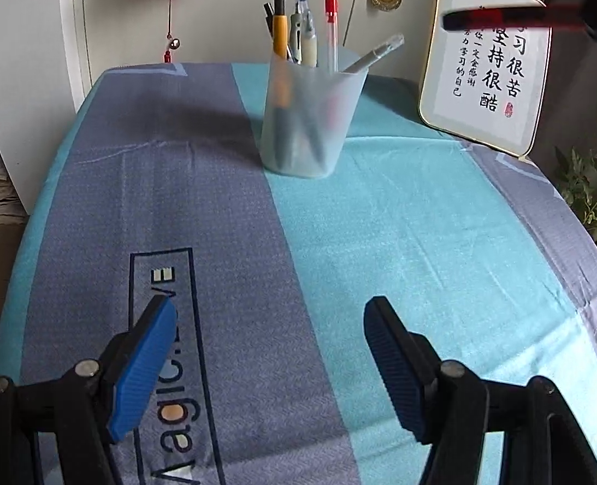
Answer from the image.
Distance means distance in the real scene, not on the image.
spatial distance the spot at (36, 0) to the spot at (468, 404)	27.4 inches
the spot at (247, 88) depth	13.9 inches
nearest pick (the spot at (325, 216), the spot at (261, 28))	The spot at (325, 216)
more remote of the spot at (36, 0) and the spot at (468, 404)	The spot at (36, 0)
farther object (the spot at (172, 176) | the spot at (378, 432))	The spot at (172, 176)
